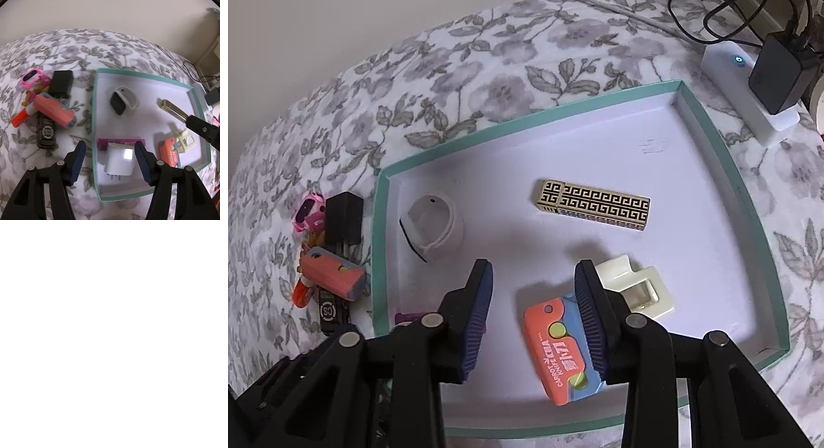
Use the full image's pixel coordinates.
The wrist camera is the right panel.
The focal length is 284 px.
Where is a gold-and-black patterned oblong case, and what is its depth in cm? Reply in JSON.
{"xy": [594, 205], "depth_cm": 19.4}
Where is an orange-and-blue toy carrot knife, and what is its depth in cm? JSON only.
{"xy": [563, 347], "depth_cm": 15.5}
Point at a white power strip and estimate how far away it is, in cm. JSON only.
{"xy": [747, 96], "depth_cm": 18.8}
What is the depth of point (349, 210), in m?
0.25
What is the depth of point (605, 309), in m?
0.08
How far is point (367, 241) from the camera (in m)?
0.25
